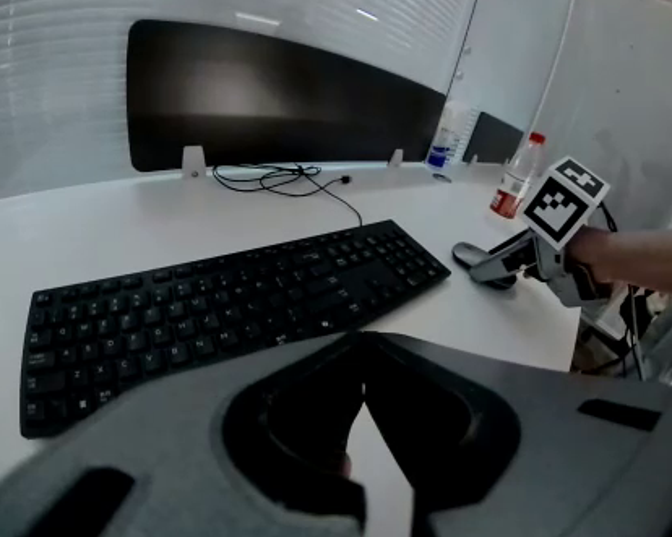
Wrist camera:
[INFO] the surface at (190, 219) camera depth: 30.9 cm
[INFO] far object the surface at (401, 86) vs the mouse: the surface at (401, 86)
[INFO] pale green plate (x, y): pale green plate not visible
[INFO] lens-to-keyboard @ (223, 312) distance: 20.1 cm
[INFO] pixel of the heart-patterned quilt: not in this picture
